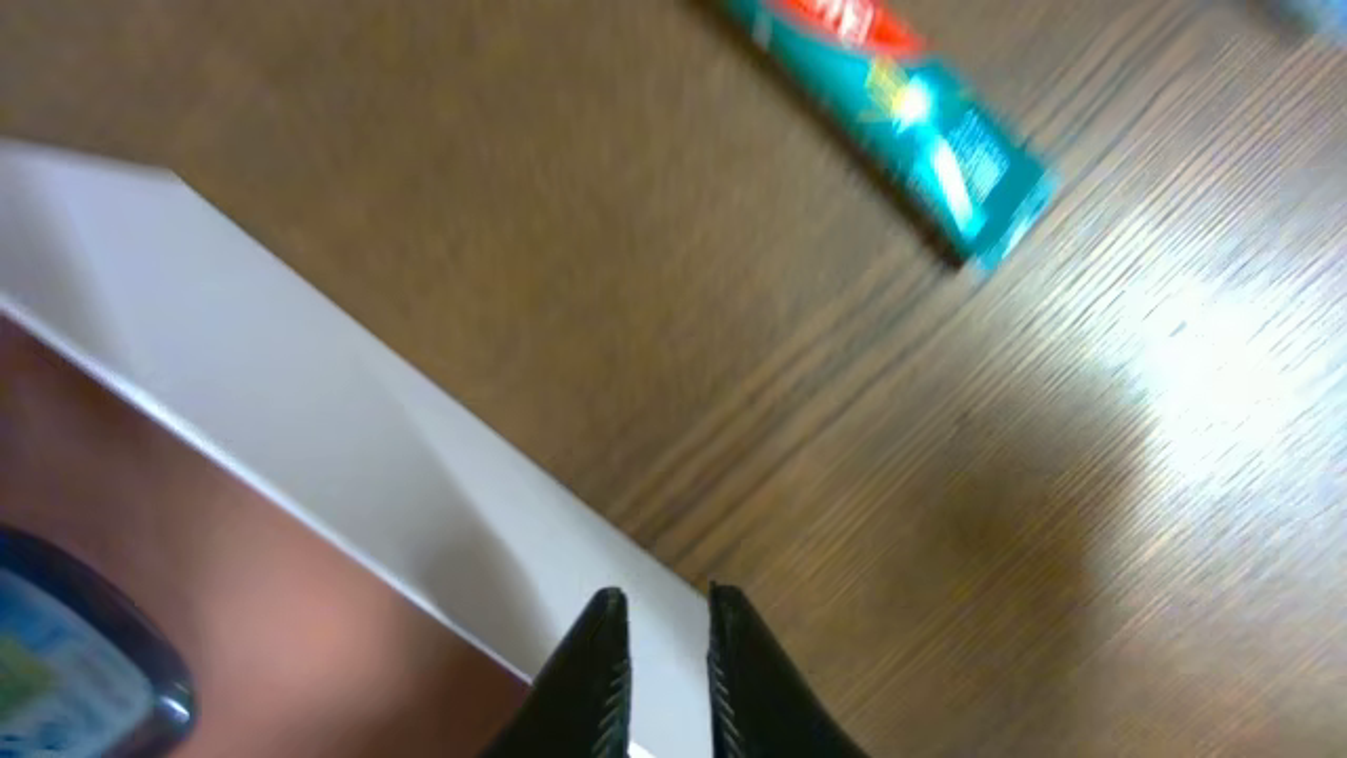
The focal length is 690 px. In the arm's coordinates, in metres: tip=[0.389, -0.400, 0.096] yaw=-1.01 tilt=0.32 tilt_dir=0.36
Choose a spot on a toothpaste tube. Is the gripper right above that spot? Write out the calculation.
Toothpaste tube: pixel (849, 51)
Where the gripper would land: (648, 448)
Gap right in the image ≈ 0.047 m
Gap up in the image ≈ 0.103 m
Image right, in the arm's axes = (cos(yaw), sin(yaw)) = (cos(-1.01), sin(-1.01)) = (0.532, -0.847)
Image up, in the arm's axes = (-sin(yaw), cos(yaw)) = (0.847, 0.532)
Move = gap right × image right + gap up × image up = 0.047 × (0.532, -0.847) + 0.103 × (0.847, 0.532) = (0.112, 0.015) m
Target = tip + move = (0.389, -0.400) + (0.112, 0.015) = (0.501, -0.385) m
Distance to move = √(0.112² + 0.015²) = 0.113 m
Lined up (within 0.02 m)? 0.113 ≥ 0.02, so no
